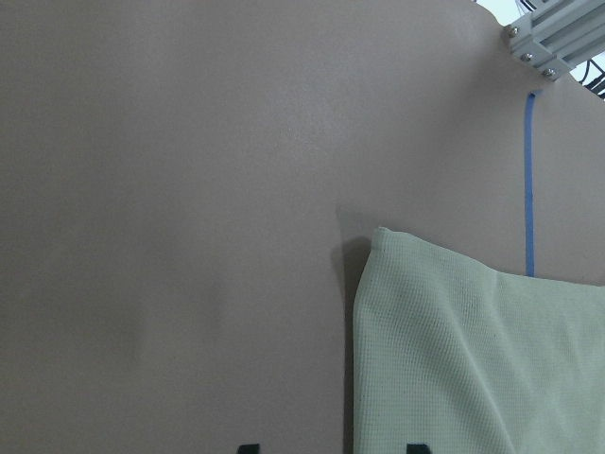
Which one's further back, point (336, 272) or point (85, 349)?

Point (336, 272) is the farther one.

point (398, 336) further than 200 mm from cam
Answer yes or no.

yes

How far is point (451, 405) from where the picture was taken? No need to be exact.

Close to 283 mm.

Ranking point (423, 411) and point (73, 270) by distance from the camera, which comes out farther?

Point (423, 411) is the more distant one.

